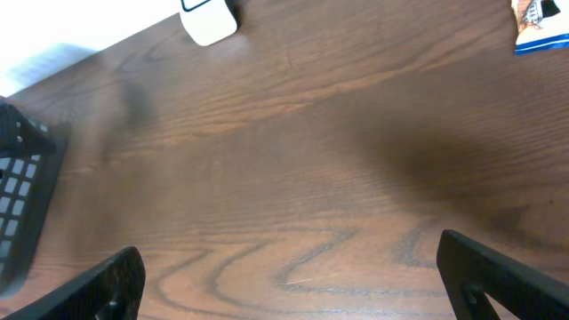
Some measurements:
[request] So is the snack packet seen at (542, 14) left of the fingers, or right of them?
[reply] Right, I think.
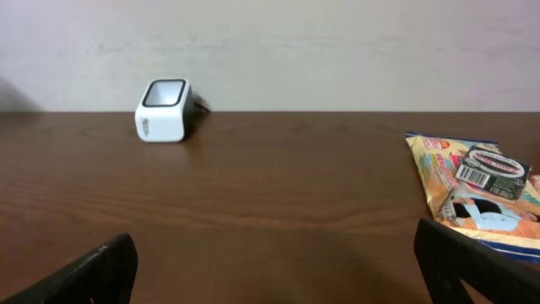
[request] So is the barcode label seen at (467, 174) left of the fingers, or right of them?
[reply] Right, I think.
